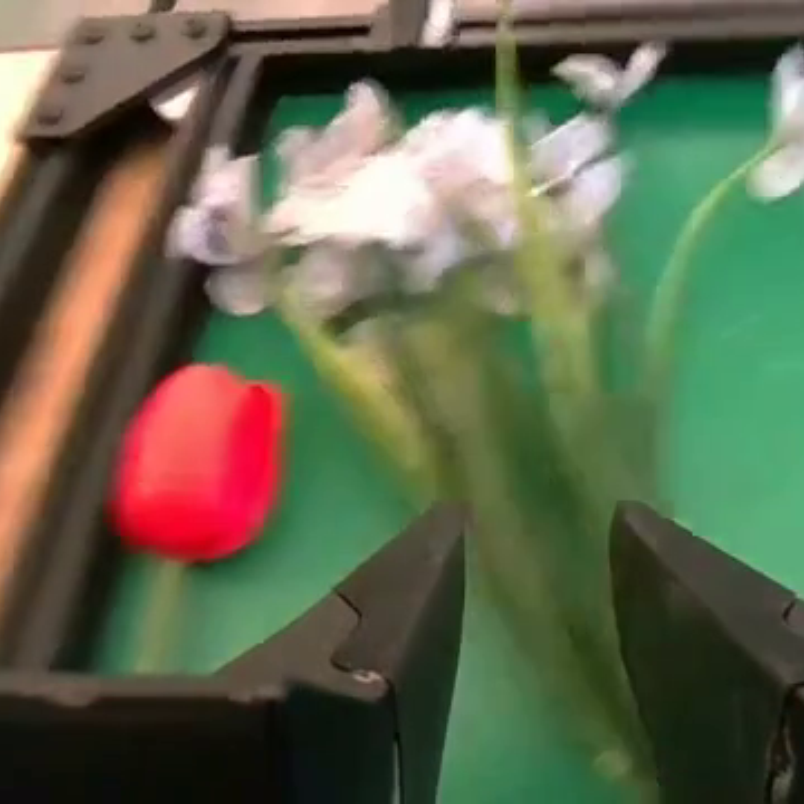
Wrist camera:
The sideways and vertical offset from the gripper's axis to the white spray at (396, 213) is 2.5 cm to the left and 3.8 cm up.
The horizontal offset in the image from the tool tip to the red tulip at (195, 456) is 7.0 cm to the left.
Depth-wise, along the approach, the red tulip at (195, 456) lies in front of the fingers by 5.8 cm.
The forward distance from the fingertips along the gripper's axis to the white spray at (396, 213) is 10.7 cm.
